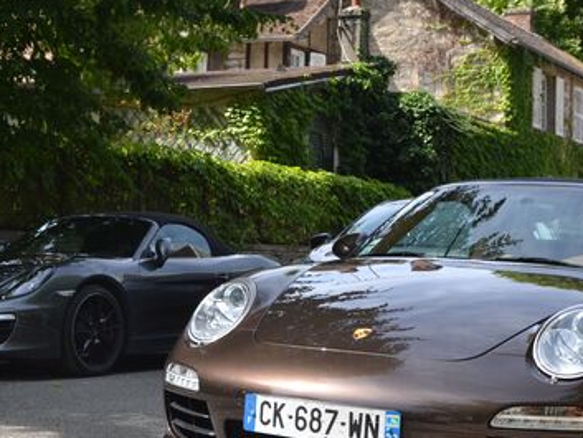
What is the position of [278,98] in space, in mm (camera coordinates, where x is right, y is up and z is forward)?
(-266, 2439, 23645)

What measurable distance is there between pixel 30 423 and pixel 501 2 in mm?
37189

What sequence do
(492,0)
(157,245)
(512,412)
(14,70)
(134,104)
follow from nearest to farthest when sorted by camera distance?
1. (512,412)
2. (157,245)
3. (14,70)
4. (134,104)
5. (492,0)

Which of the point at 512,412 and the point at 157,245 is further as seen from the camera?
the point at 157,245

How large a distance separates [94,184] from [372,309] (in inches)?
412

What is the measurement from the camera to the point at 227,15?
41.0 ft

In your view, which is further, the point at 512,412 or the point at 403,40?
the point at 403,40

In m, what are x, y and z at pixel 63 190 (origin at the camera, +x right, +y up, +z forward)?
(-2.88, 0.36, 14.88)

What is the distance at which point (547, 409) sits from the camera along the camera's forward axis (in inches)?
155

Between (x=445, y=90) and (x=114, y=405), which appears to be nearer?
(x=114, y=405)

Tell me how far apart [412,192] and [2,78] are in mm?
17506

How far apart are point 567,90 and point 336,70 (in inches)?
549

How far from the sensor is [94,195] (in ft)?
50.4

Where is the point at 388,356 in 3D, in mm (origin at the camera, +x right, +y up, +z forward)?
(350, -492, 4190)

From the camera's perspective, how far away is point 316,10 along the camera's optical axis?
34.1 meters

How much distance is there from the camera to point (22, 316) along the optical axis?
8.63 meters

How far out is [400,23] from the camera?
33.9 m

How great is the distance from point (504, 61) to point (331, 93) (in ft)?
29.7

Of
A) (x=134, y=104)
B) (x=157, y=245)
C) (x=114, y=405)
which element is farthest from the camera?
(x=134, y=104)

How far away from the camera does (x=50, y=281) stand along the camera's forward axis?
891cm

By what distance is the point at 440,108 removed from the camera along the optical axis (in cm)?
2967

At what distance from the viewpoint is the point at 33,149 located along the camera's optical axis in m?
12.5

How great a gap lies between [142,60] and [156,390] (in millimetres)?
5215
